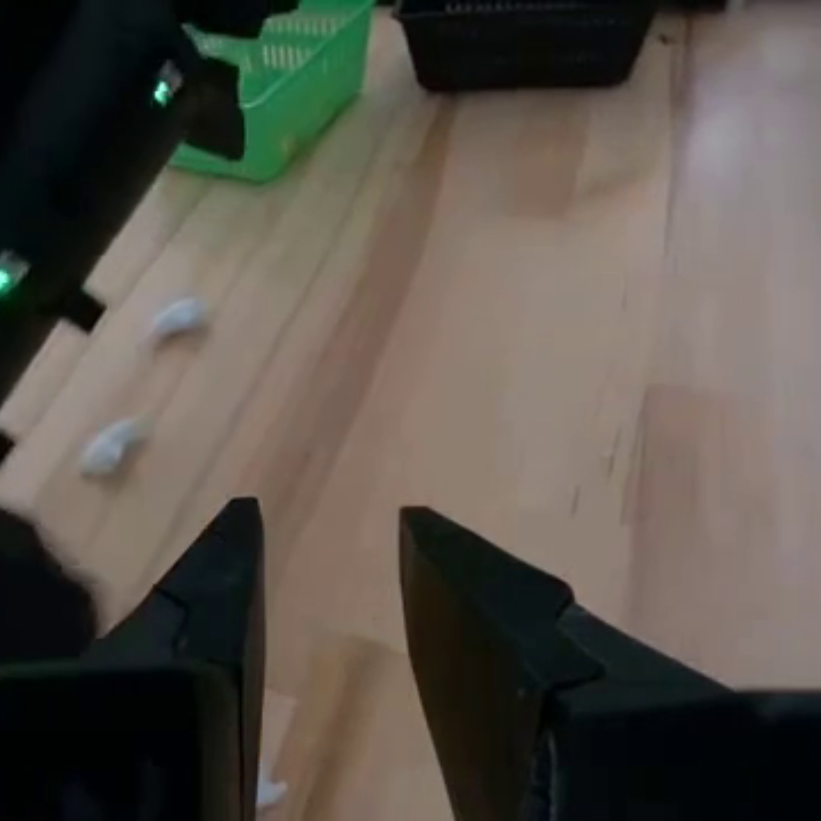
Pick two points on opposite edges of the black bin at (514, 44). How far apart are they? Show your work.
Physical size: about 13.6 cm
Edge pixels: (409, 45), (641, 45)
Apparent size = 641 - 409 = 232 px
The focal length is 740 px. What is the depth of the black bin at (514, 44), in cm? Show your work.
Depth = focal length * physical size / apparent size = 740 * 13.6 / 232 = 43.4 cm
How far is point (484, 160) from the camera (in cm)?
42.2
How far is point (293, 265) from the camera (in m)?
0.39
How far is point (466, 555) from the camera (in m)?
0.09
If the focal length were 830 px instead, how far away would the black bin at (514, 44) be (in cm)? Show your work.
Depth = focal length * physical size / apparent size = 830 * 13.6 / 232 = 48.7 cm
